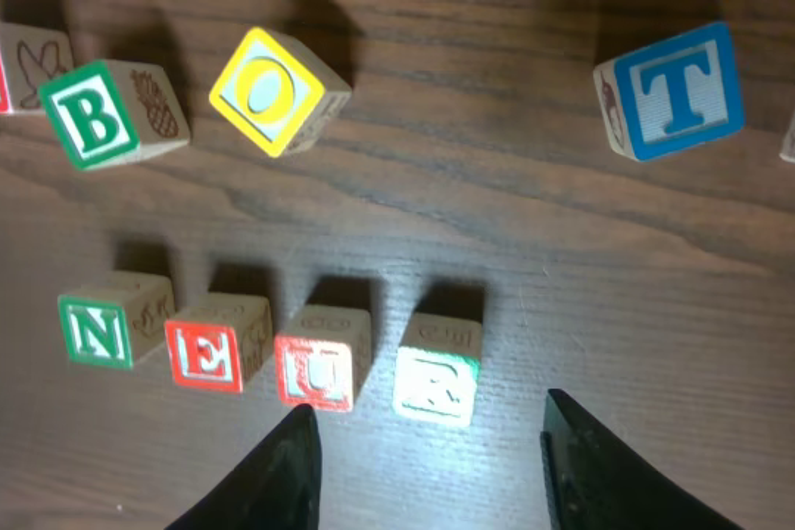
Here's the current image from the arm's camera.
If the green-faced block at x=440, y=345 and the cube at x=669, y=86 were swept leftward together in the camera's view, which of the cube at x=669, y=86 or the green-faced block at x=440, y=345 would be at the back, liable to be bumped from behind? Answer: the cube
Which way do you tap the green-faced block at x=440, y=345, right or left in this view, to close the gap between it and the cube at x=669, y=86? Answer: right
Sweeping a ruler's edge bottom-to-top across the picture, which object does it meet first, the cube at x=669, y=86 or the green-faced block at x=440, y=345? Answer: the green-faced block
